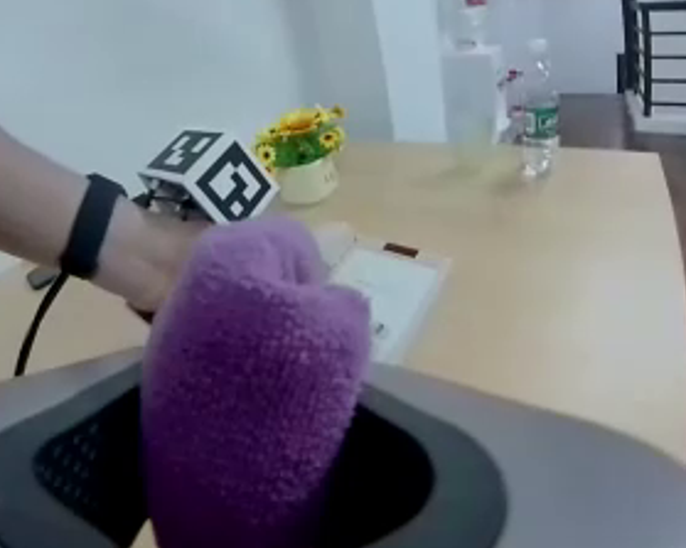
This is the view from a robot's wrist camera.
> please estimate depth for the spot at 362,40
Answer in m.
1.128 m.
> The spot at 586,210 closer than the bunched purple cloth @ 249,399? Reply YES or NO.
NO.
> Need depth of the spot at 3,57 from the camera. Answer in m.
0.465 m.
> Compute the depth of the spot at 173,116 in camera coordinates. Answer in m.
0.845 m.
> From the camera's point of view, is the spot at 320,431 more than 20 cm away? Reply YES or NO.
NO.
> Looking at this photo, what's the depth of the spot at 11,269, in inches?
24.0 in.
